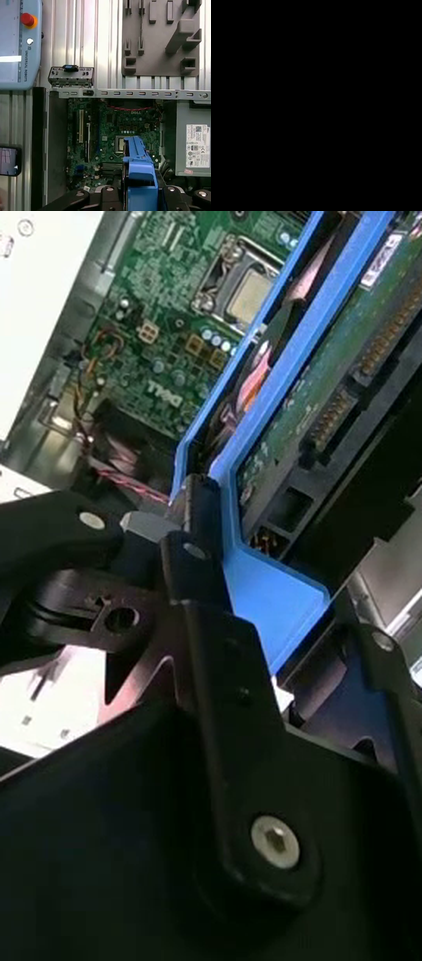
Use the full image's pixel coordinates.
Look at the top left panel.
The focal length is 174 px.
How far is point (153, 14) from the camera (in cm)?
45.4
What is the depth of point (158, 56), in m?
0.465
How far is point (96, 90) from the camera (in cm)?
30.4
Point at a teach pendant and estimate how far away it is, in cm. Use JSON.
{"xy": [12, 44], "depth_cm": 45.1}
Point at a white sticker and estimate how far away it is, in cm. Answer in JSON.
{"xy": [197, 140], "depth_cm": 31.2}
